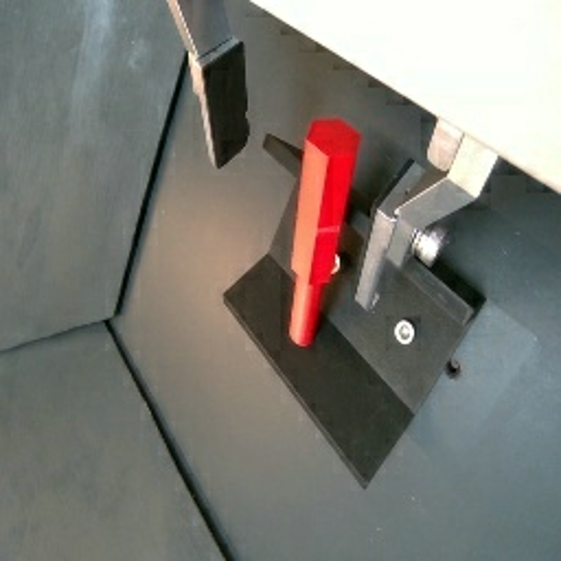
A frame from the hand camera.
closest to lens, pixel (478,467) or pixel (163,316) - pixel (478,467)
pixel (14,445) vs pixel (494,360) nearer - pixel (494,360)
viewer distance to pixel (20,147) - 308 mm
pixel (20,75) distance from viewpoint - 290 mm
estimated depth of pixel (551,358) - 153 mm
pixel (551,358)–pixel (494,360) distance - 22 mm
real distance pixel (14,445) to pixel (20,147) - 213 mm
